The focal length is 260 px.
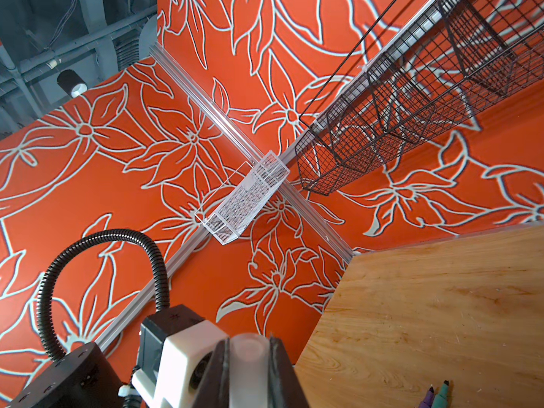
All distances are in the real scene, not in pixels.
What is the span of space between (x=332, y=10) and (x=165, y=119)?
55.3cm

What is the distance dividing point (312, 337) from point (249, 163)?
1.764 ft

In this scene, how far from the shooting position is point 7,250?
532 mm

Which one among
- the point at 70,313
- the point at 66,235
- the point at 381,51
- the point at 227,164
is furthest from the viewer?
the point at 227,164

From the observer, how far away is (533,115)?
0.43 meters

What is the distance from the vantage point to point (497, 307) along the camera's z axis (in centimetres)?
44.1

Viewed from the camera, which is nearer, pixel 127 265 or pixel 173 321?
pixel 173 321

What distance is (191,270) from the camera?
27.55 inches

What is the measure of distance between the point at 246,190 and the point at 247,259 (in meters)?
0.22

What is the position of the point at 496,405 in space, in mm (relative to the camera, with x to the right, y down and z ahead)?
(285, 242, 353)

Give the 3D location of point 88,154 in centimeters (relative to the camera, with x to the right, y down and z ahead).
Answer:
(-50.8, -12.8, 66.2)

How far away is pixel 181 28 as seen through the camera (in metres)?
0.72

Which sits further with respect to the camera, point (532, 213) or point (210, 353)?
point (532, 213)

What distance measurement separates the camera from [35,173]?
59.5 cm

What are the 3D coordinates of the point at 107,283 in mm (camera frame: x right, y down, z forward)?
(-414, 187, 604)

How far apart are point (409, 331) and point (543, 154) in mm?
359

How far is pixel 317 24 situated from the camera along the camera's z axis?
51.2 centimetres

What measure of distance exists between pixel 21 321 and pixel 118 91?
616mm

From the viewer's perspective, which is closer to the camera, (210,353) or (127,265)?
(210,353)

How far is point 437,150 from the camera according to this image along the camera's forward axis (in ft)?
1.80

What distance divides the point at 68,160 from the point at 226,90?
18.82 inches

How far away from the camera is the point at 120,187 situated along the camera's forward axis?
0.68 metres

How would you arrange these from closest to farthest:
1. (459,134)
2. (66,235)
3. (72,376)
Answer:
(72,376) < (459,134) < (66,235)
